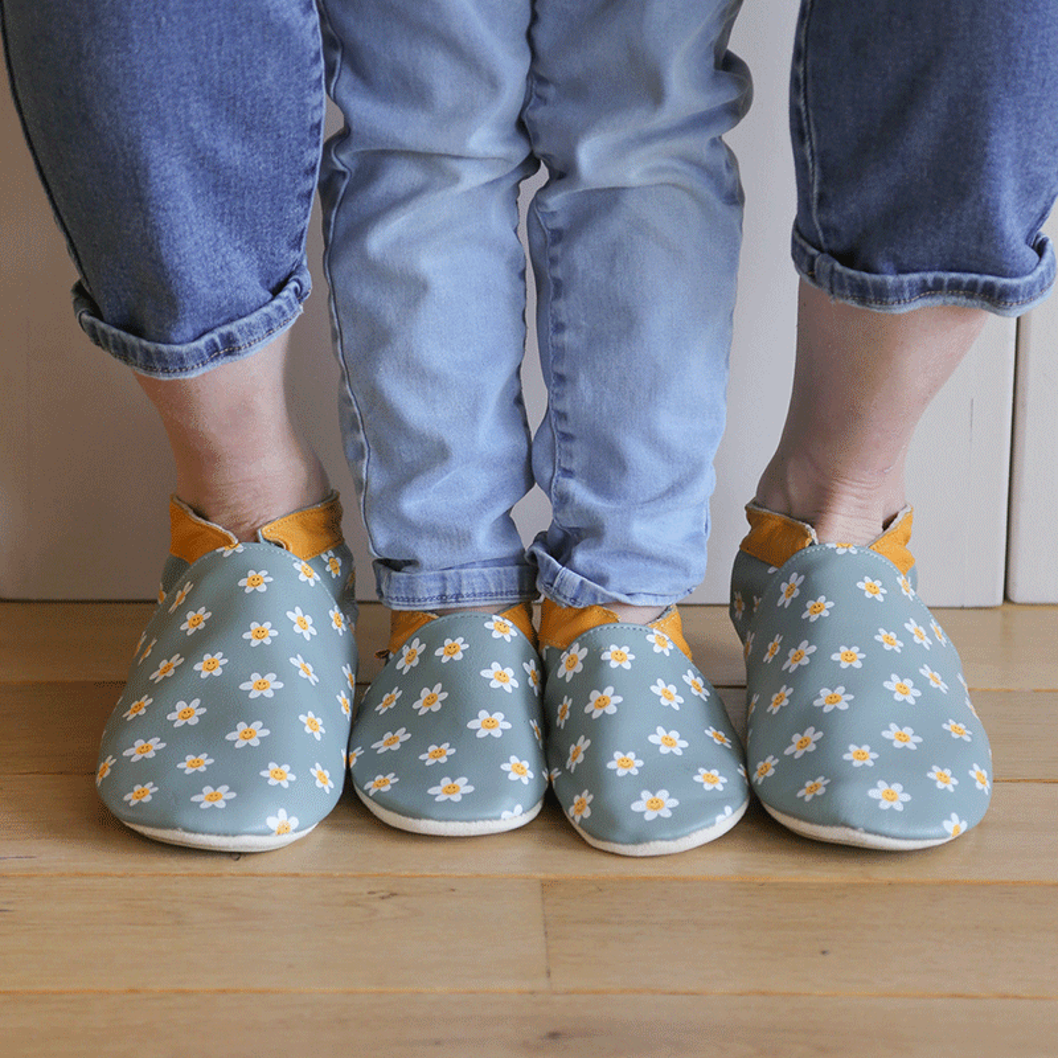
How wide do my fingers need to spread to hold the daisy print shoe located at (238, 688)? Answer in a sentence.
I'd put it at 10cm.
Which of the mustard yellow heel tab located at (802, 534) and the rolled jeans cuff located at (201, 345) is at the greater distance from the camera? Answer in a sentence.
The mustard yellow heel tab is the more distant one.
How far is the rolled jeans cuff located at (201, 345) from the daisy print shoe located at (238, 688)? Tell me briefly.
Close to 15cm.
